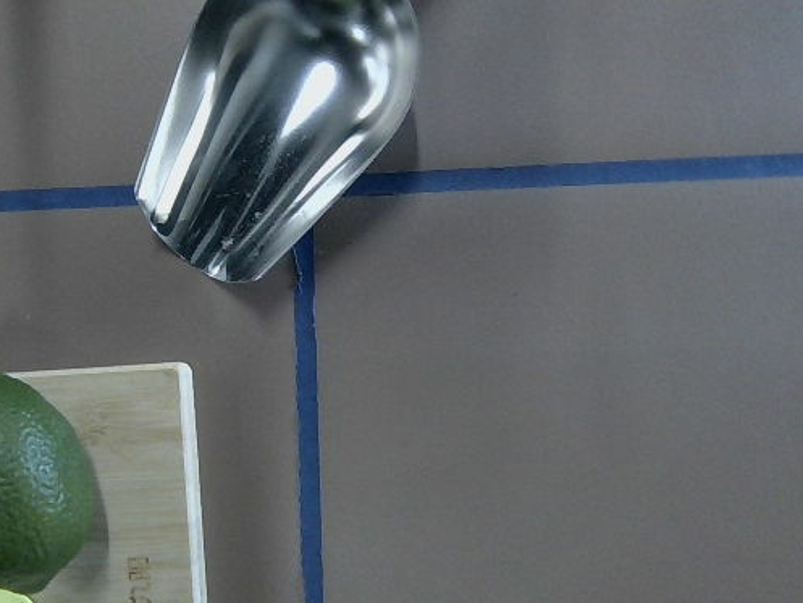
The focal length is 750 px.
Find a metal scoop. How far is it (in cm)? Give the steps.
Pixel: (293, 88)
Endpoints: (180, 63), (385, 142)
Span in pixels = √((385 − 180)² + (142 − 63)²) = 220 px
Physical span ≈ 9.5 cm
Depth = focal length × physical span / span in pixels = 750 × 9.5 / 220 = 32.4 cm
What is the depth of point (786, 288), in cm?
33.1
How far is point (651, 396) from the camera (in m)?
0.34
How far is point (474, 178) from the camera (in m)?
0.34
